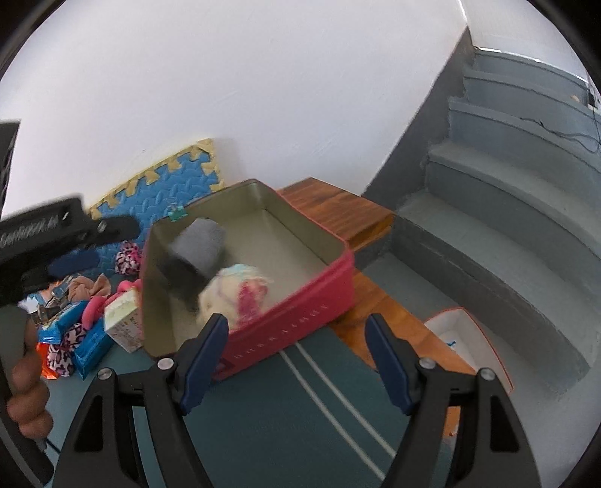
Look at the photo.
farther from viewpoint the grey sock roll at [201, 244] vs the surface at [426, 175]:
The surface at [426, 175]
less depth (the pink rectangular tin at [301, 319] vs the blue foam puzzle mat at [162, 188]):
The pink rectangular tin
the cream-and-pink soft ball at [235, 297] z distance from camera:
16.8 cm
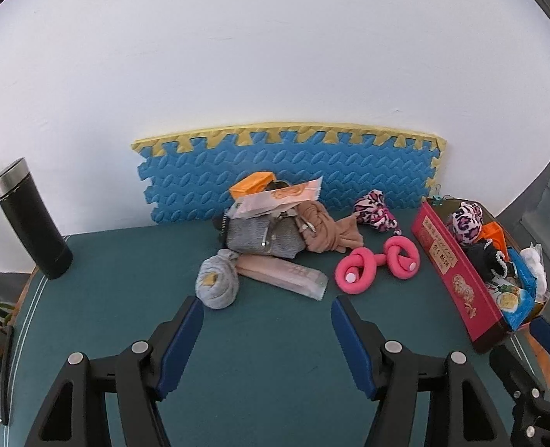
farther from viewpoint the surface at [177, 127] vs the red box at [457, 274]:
The surface at [177, 127]
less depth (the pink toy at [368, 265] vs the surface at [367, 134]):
The pink toy at [368, 265]
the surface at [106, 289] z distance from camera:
24.7 cm
